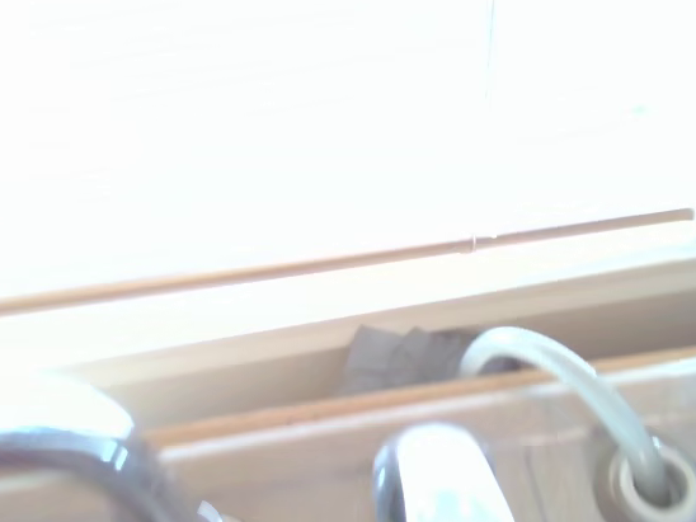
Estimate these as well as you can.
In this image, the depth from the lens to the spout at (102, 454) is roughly twenty-two centimetres.
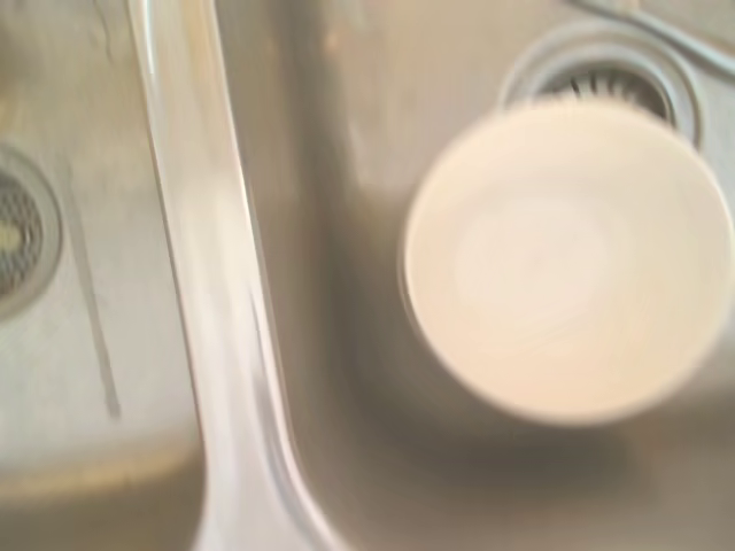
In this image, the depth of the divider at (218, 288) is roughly twenty-three centimetres.
